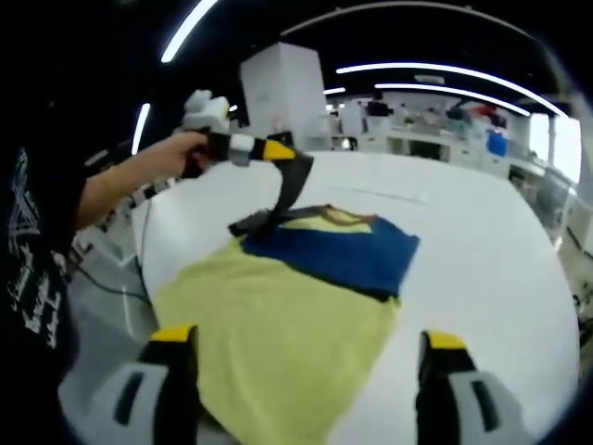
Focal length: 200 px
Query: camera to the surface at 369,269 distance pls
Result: 27.6 cm
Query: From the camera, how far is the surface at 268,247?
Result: 36.3 cm
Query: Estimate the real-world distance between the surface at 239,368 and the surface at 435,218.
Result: 46.0 cm
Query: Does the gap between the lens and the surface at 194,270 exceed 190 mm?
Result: yep
